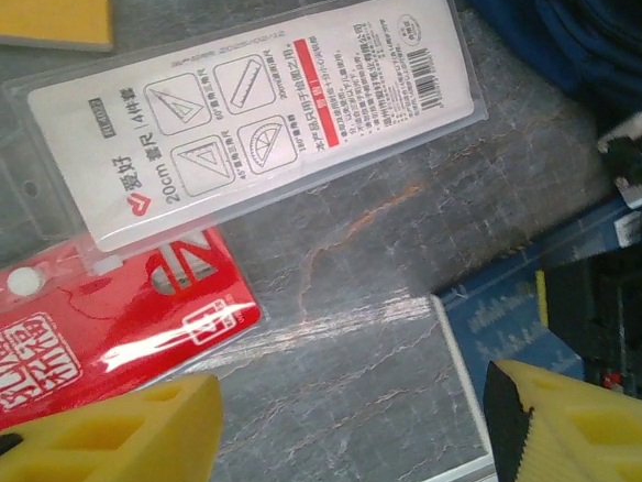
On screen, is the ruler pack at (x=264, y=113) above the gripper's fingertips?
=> yes
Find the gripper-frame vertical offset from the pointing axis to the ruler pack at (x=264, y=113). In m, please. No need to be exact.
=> up 0.03 meters
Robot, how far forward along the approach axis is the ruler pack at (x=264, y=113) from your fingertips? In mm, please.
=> approx. 146 millimeters
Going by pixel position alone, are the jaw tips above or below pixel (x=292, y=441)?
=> above
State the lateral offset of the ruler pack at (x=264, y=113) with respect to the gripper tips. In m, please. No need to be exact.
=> left 0.04 meters
